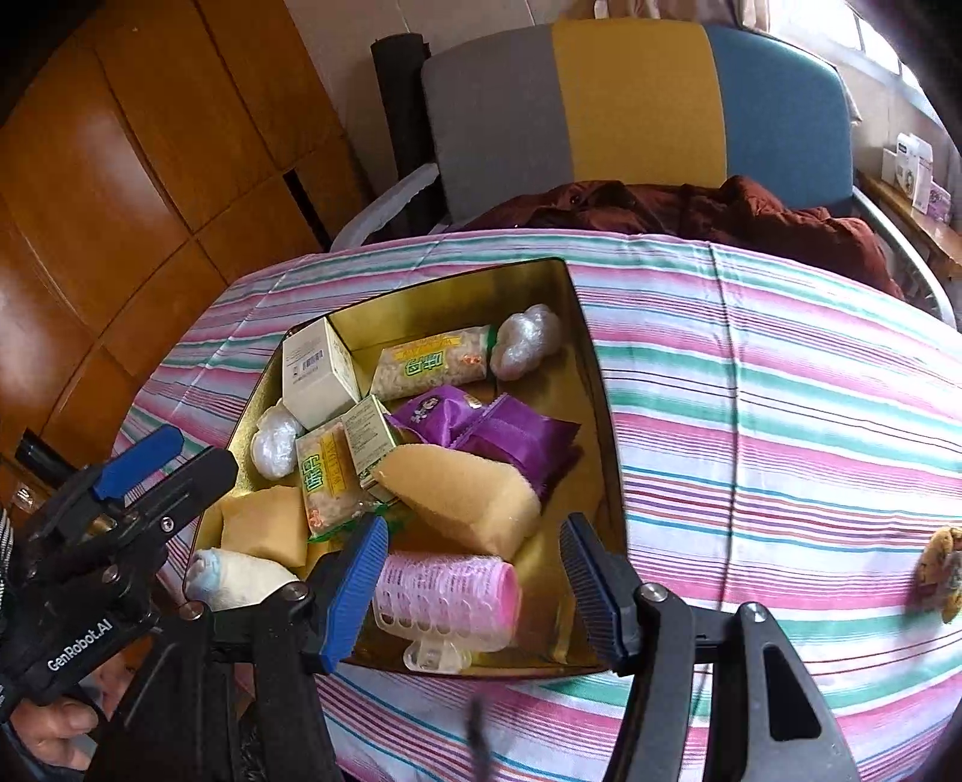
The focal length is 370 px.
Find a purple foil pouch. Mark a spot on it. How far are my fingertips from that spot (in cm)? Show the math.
Where the fingertips would meet: pixel (475, 523), depth ≈ 12.9 cm
Purple foil pouch: pixel (436, 416), depth ≈ 23.2 cm
Forward = object depth - fingertip depth = 23.2 - 12.9 = 10.3 cm
Right of the fingertips ≈ -2.4 cm
Down from the fingertips ≈ -3.9 cm
Straight-line distance = √(forward² + right² + down²) = √(10.3² + (-2.4)² + (-3.9)²) = 11.3 cm
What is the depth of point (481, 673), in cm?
12.5
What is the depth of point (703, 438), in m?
0.204
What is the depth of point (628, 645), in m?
0.062
